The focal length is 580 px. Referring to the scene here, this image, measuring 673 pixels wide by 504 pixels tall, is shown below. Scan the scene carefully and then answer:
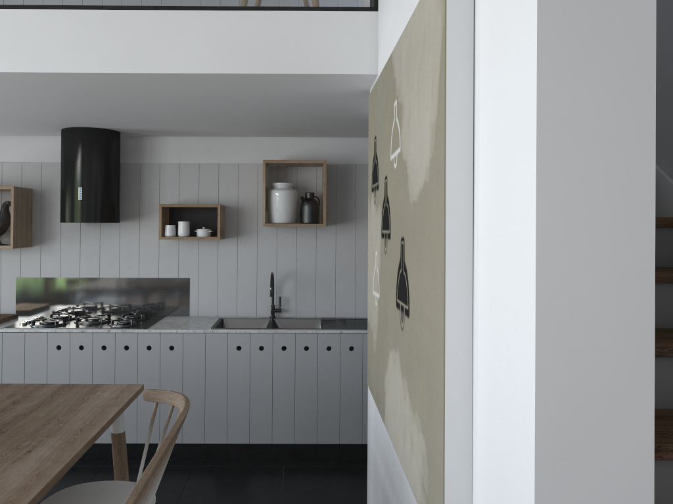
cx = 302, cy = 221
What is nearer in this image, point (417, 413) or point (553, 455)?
point (553, 455)

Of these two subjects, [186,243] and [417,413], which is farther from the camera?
[186,243]

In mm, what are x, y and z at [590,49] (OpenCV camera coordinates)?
(421, -252, 852)

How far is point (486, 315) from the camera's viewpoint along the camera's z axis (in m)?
1.08

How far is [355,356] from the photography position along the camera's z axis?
12.9 ft

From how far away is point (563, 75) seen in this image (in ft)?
2.80

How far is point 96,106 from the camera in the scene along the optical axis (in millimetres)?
3377

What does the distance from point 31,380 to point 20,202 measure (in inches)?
51.4

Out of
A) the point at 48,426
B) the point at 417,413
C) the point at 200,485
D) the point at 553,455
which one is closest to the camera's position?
the point at 553,455

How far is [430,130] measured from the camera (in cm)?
128

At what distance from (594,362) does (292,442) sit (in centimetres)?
339

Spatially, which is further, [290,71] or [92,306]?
[92,306]

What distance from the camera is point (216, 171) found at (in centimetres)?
452

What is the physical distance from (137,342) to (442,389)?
3149 mm

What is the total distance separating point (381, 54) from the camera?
2.51 m

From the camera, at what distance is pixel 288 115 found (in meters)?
3.62

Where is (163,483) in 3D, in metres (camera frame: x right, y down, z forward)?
(-0.85, 1.63, 3.59)

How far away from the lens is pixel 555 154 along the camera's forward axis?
2.79ft

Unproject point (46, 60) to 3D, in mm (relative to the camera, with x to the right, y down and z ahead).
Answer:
(-1158, -723, 2616)

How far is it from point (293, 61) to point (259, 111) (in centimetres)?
90

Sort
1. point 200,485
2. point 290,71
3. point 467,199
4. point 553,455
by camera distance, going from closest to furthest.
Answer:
1. point 553,455
2. point 467,199
3. point 290,71
4. point 200,485

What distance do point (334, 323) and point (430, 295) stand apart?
299cm

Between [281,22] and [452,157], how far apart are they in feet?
5.59
